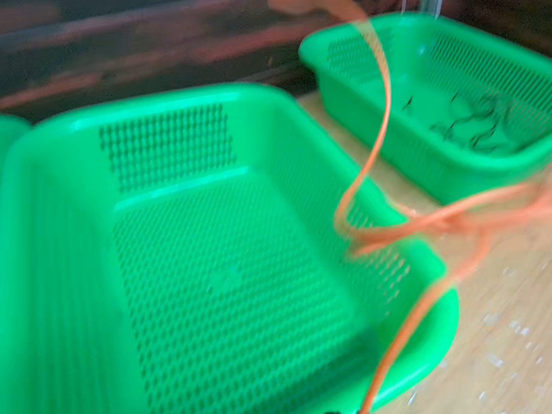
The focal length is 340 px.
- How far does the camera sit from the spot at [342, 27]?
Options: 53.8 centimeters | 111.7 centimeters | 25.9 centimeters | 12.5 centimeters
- 53.8 centimeters
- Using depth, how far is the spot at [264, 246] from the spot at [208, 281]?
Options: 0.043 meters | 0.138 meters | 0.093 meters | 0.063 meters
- 0.063 meters
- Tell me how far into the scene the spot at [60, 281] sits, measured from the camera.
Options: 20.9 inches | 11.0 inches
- 11.0 inches
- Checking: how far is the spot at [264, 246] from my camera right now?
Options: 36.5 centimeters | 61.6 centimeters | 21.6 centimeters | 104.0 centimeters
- 36.5 centimeters
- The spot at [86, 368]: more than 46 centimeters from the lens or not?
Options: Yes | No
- No
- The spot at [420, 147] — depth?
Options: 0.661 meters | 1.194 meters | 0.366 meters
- 0.366 meters
